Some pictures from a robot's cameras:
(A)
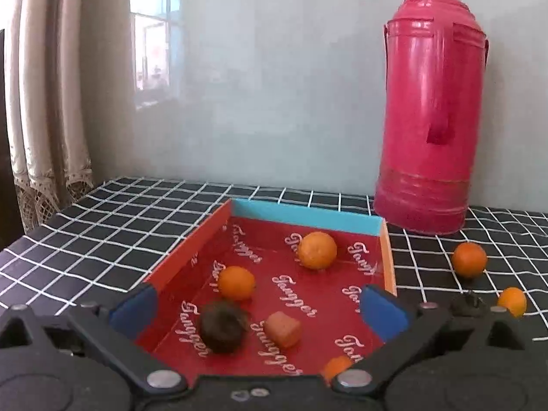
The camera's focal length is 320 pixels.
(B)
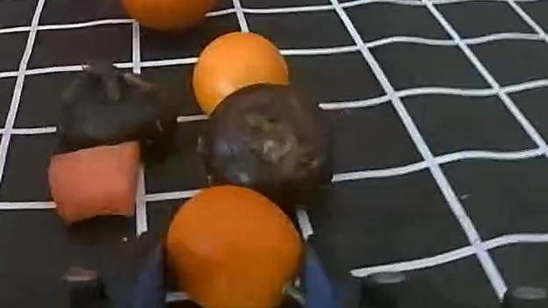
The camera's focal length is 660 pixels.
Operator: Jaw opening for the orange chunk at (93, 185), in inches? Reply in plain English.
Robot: About 1.0 inches.
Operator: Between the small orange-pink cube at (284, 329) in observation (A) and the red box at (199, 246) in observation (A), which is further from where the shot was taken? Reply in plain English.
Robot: The more distant is the red box.
